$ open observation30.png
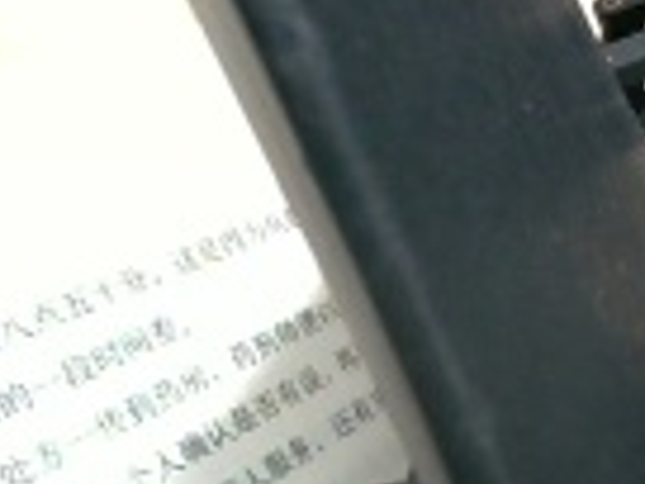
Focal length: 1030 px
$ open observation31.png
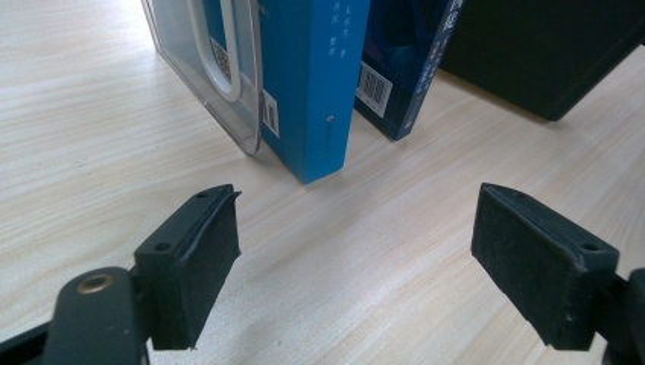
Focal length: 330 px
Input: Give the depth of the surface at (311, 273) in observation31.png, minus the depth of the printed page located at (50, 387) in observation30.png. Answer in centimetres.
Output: -4.1
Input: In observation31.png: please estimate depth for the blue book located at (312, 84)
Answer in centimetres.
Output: 13.2
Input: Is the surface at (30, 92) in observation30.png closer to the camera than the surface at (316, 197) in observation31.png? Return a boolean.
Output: False
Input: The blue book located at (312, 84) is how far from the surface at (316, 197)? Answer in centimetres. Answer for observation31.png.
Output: 7.9
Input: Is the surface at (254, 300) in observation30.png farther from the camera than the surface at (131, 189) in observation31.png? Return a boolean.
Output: True
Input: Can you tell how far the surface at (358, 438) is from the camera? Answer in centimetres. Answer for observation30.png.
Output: 21.7
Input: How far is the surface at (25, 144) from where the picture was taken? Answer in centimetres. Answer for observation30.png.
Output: 24.5
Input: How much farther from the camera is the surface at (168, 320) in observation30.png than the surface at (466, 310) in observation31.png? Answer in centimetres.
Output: 5.6
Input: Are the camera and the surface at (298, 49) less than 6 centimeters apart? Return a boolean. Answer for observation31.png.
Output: False
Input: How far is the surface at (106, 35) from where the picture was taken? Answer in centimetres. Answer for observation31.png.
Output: 24.8
